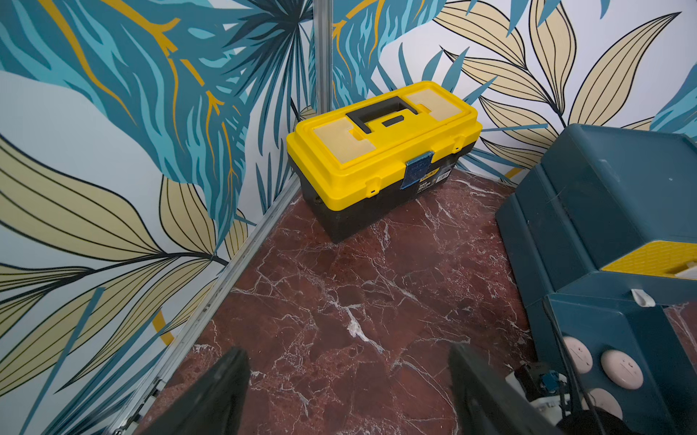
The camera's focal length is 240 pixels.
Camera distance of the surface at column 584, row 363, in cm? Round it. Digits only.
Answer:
37
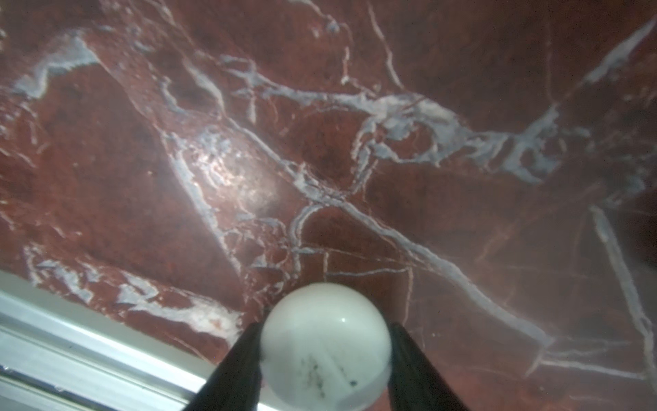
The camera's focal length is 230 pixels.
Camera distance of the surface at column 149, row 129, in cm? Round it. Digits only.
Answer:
8
